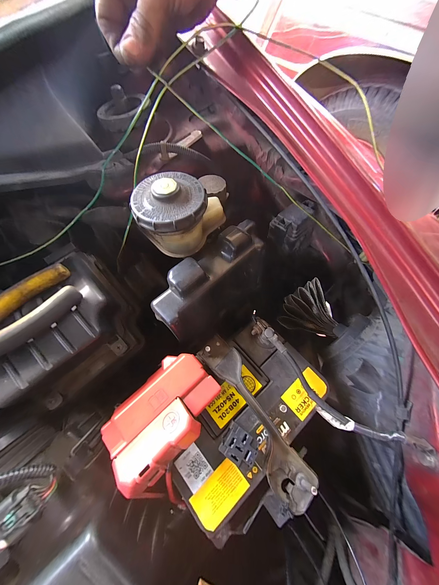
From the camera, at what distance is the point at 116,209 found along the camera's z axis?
0.230 metres

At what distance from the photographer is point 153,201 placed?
180 millimetres

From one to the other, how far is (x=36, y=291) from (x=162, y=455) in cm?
18.6

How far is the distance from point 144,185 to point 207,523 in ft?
1.044

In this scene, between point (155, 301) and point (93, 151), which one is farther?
point (93, 151)

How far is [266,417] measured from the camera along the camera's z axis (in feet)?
0.672

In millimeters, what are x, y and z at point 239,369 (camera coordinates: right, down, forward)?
(23, 86, 223)

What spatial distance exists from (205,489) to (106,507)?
0.092m

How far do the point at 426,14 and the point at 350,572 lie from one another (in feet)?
3.632

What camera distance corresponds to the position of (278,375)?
236 mm

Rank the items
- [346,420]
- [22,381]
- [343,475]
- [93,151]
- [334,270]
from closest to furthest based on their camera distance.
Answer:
[22,381]
[346,420]
[93,151]
[343,475]
[334,270]

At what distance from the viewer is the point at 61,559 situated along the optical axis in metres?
0.155

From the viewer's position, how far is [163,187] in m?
0.177

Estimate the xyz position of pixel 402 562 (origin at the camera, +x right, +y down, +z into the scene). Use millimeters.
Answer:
(180, 266, 195)

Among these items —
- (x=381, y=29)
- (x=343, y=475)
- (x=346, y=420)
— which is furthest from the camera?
(x=381, y=29)

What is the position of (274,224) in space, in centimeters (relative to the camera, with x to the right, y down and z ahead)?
(8.9, -11.0, 32.0)

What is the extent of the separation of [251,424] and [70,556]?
0.566 ft

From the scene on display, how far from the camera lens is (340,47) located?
2.029 ft

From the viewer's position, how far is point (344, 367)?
0.260m

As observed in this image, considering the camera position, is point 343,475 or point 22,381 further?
point 343,475

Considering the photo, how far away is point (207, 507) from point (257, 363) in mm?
138

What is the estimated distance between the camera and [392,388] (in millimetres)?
217
